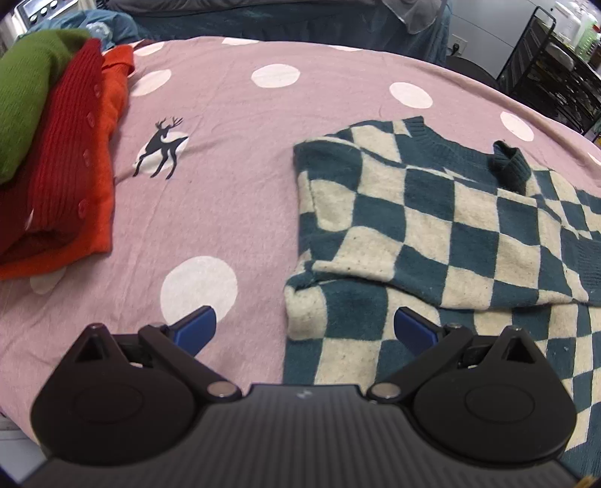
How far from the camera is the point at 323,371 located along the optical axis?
0.207 m

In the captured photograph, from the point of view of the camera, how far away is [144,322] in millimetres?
224

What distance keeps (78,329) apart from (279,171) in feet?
0.920

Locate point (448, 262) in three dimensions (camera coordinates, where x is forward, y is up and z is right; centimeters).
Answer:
(23.7, -1.8, 13.9)

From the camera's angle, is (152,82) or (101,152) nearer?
(101,152)

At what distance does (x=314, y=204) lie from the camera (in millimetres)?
263

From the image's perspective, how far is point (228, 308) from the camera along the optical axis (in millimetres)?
236

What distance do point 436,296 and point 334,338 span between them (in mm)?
97

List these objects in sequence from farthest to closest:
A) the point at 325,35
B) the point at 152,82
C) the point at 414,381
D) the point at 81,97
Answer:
the point at 325,35 > the point at 152,82 > the point at 81,97 > the point at 414,381

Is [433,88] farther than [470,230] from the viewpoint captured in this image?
Yes

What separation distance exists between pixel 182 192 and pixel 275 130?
0.135 metres

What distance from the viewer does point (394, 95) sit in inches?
14.42

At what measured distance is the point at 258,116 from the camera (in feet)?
1.089

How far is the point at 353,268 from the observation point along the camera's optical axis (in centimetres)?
22.2

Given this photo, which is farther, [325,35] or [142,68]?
[325,35]

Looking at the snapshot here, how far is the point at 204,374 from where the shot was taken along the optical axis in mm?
67

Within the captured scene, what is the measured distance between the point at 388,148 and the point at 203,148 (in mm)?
218

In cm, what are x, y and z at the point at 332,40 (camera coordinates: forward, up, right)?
(71.5, 65.3, 10.3)

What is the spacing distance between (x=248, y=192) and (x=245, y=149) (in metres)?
0.061

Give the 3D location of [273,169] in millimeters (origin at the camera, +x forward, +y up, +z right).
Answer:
(299, 83, -30)

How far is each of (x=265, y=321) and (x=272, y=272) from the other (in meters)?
0.046

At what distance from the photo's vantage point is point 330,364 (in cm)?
20.9

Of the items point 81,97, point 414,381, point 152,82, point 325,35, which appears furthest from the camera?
point 325,35
